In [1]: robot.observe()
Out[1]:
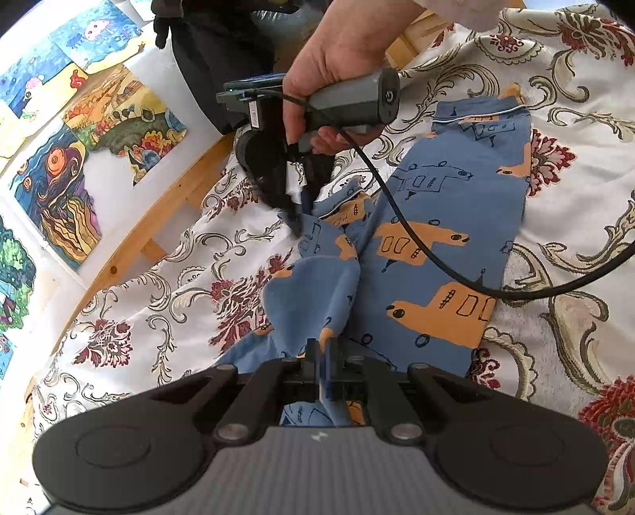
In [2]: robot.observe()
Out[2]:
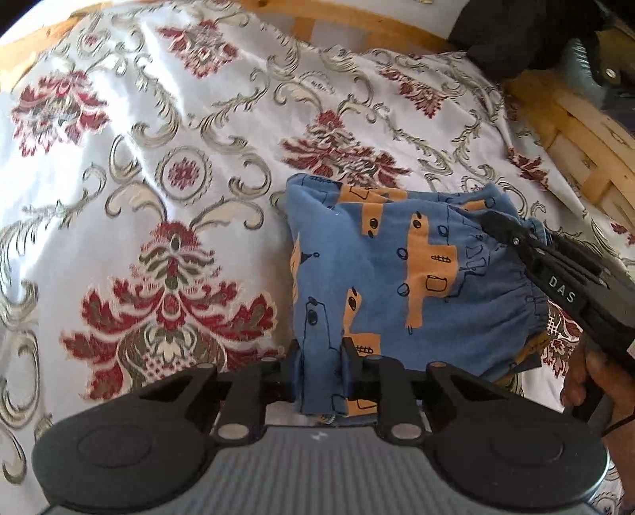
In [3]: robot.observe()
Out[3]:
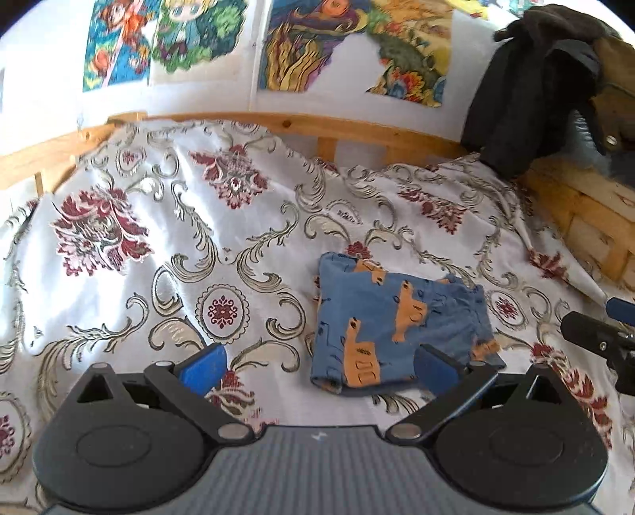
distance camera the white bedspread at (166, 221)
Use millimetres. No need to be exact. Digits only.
387
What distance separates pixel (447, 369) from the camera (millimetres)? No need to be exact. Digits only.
105
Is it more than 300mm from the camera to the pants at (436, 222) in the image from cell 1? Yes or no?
no
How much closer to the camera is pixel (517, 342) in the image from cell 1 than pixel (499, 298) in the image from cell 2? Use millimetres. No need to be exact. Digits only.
42
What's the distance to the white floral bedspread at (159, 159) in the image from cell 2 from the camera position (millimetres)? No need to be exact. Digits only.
279
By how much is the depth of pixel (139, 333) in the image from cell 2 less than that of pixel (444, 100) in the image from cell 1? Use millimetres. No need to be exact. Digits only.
136
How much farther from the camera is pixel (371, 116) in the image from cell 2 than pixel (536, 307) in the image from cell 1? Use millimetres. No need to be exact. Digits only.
283
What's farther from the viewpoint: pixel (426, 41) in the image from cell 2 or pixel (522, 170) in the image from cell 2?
pixel (426, 41) in the image from cell 2
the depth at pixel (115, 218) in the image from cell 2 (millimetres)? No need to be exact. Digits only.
220
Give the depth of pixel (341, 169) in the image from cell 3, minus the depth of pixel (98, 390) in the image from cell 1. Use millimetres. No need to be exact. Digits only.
338
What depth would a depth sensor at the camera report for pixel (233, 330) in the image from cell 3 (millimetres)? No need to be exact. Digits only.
314
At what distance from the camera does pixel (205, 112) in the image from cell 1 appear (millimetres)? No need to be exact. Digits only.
632
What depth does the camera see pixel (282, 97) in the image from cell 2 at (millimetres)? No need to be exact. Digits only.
379
